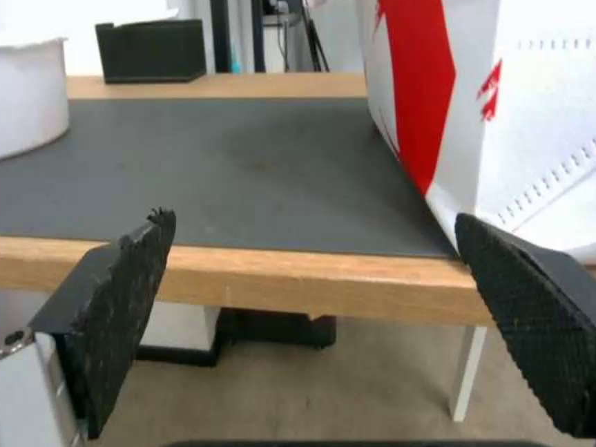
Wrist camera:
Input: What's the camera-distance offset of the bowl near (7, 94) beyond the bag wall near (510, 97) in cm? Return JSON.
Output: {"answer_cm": 15.3}
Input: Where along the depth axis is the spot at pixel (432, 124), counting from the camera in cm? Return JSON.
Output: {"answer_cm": 23.0}
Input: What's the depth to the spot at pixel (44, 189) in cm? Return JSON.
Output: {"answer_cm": 33.0}
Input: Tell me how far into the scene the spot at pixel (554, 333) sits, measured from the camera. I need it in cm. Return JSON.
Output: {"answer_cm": 8.1}
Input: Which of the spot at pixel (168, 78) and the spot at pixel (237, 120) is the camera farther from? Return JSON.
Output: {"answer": "spot at pixel (168, 78)"}
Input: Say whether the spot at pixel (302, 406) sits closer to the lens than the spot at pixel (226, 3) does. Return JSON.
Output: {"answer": false}
